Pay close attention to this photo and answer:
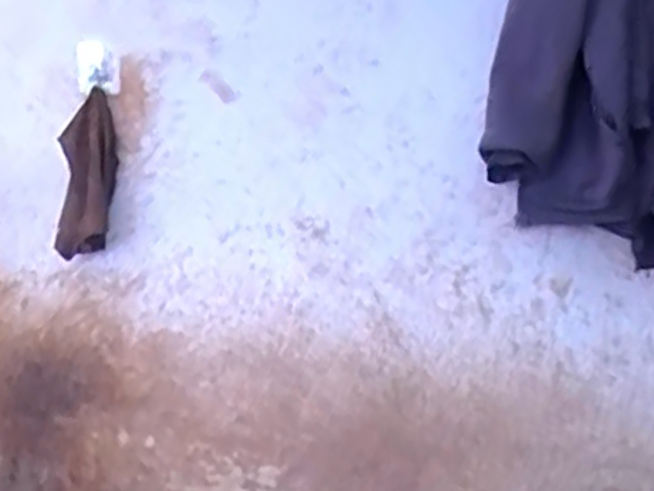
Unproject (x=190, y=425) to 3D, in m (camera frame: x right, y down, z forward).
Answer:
(-0.257, 0.339, 1.554)

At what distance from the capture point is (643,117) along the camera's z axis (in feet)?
3.731

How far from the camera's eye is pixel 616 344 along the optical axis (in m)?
1.398

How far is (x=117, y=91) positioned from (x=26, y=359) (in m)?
0.548

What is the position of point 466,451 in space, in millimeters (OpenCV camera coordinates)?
(248, 368, 1473)

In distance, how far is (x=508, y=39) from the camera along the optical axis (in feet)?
4.277

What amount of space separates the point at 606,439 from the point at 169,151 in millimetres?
915

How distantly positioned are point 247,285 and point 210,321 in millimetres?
101

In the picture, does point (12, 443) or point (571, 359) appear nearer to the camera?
point (571, 359)

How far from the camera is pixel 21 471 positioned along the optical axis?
5.253 feet

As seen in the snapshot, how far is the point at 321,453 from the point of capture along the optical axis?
152.6 centimetres

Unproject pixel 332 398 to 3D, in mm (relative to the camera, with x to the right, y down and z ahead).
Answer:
(10, 276, 1490)

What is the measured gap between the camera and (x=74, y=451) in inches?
62.69

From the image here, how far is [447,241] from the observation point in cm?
142.6

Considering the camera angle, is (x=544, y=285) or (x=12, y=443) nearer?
(x=544, y=285)

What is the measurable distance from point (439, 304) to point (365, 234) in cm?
18.0

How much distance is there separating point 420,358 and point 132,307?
0.544m

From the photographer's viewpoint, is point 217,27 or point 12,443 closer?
point 217,27

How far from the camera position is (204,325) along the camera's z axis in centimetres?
153.6

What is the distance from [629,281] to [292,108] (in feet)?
2.197

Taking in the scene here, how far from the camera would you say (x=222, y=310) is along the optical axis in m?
1.525
